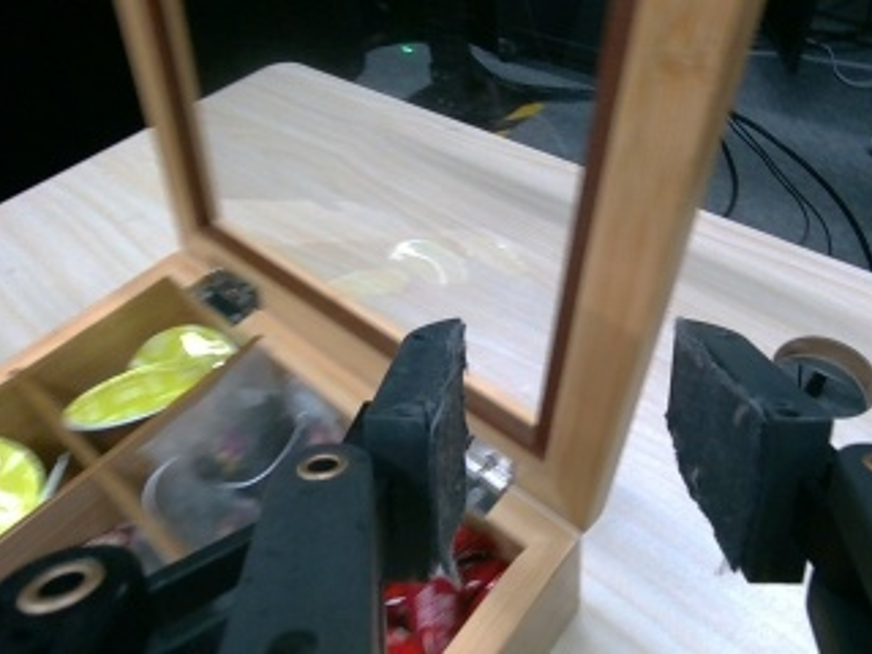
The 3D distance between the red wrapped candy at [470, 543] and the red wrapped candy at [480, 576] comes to 1.3 centimeters.
